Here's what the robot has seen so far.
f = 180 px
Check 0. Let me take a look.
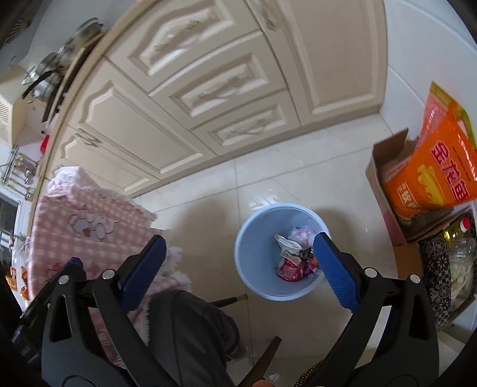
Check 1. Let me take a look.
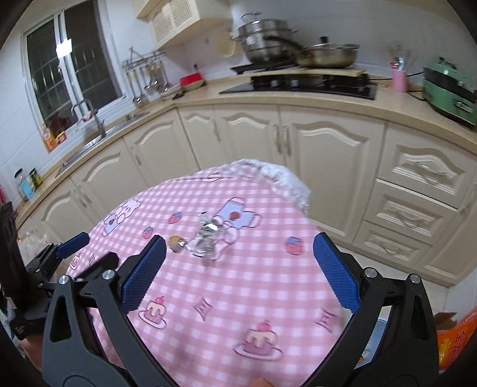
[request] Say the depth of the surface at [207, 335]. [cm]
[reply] 16.6 centimetres
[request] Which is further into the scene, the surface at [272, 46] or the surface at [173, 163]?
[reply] the surface at [173, 163]
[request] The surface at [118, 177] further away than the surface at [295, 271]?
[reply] yes
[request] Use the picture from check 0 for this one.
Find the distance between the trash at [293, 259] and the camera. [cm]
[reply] 56.2 centimetres
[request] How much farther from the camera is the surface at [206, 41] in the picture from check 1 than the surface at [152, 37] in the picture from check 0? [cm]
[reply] 94.1 centimetres
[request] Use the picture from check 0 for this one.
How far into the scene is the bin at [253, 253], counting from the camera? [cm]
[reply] 52.7 centimetres
